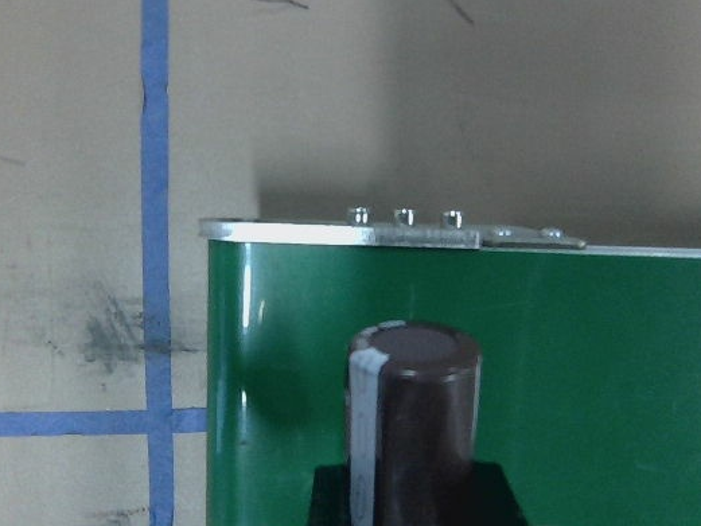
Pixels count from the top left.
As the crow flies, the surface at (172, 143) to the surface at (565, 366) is 16.4 cm.
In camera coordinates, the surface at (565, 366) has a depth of 19.2 cm.
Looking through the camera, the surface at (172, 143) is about 24.2 cm away.
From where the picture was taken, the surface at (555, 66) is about 25.0 cm away.
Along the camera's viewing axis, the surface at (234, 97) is 24.2 cm out.
